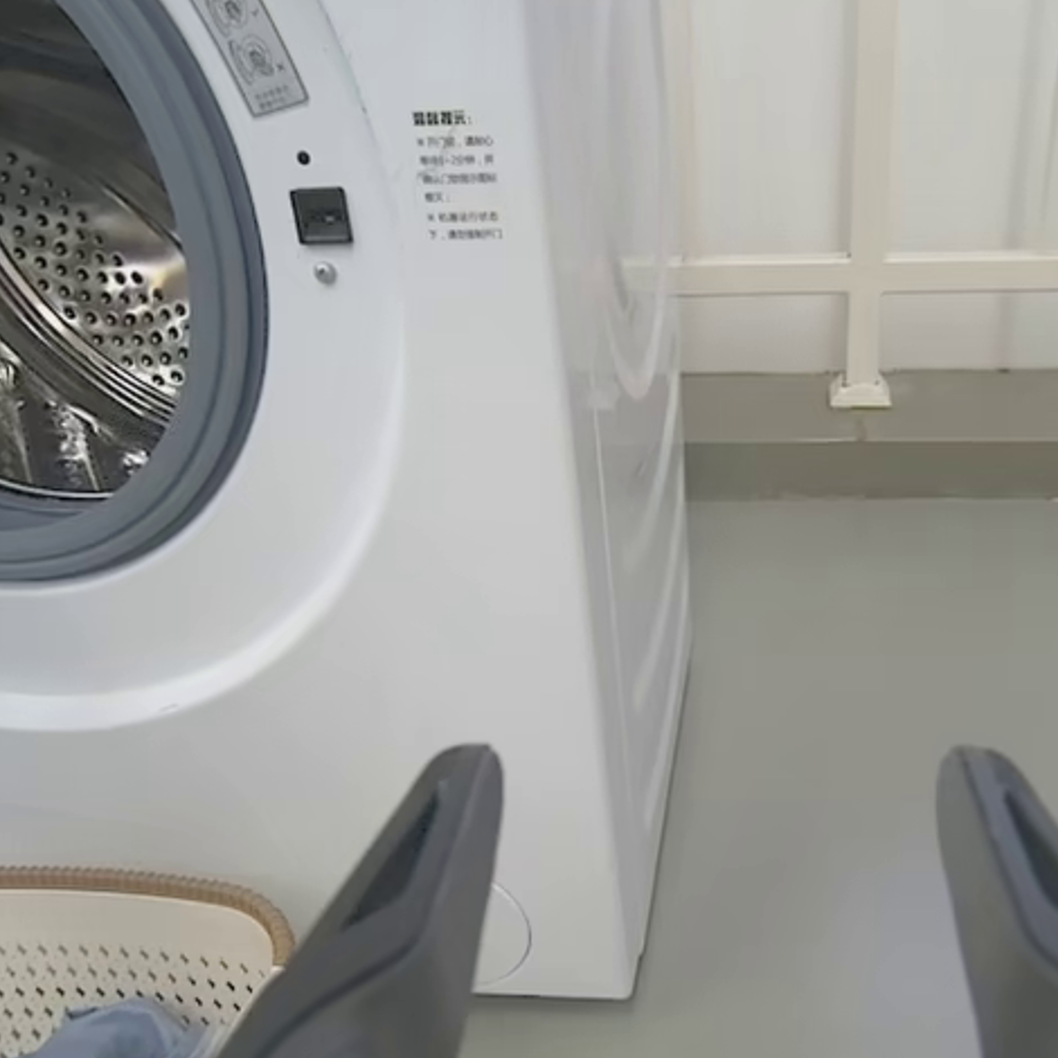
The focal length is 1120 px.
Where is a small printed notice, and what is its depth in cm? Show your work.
Pixel: (460, 181)
Edge pixels: (453, 110), (463, 242)
Span in the image = sqrt((463 - 453)^2 + (242 - 110)^2) = 132 px
Actual span ≈ 4.5 cm
Depth = focal length * actual span / span in the image = 1120 * 4.5 / 132 = 38.2 cm
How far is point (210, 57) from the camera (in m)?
0.405
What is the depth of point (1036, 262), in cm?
116.9
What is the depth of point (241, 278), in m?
0.444
